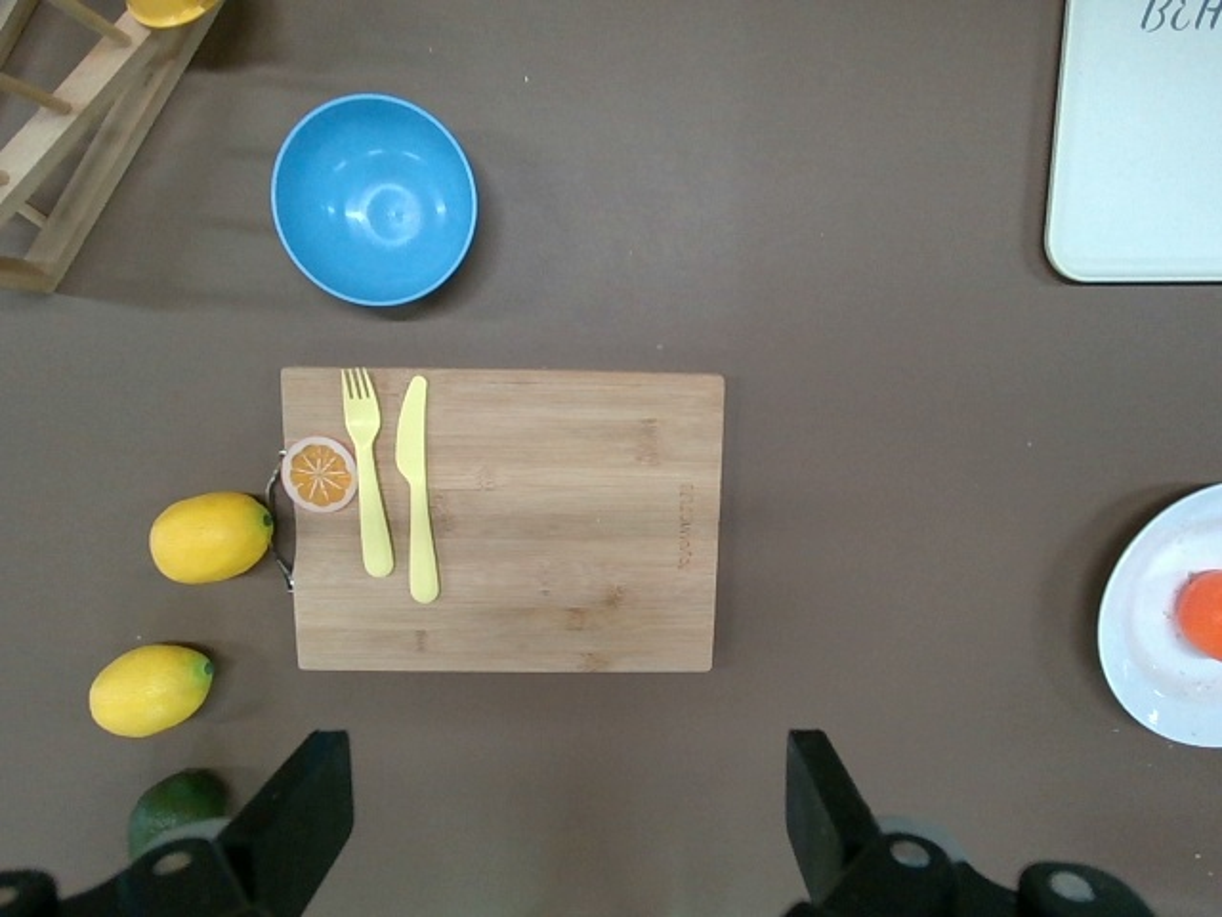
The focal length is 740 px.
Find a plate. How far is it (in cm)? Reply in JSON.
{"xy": [1169, 686], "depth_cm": 62.2}
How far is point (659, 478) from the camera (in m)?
0.567
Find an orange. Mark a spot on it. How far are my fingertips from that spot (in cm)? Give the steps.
Where the fingertips would meet: pixel (570, 746), depth ≈ 16.4 cm
Orange: pixel (316, 469), depth ≈ 55.1 cm
Forward = object depth - fingertip depth = 55.1 - 16.4 = 38.7 cm
Right of the fingertips ≈ -21.5 cm
Down from the fingertips ≈ -6.1 cm
Straight-line distance = √(forward² + right² + down²) = √(38.7² + (-21.5)² + (-6.1)²) = 44.7 cm
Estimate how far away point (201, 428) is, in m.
0.559
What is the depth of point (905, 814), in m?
0.638
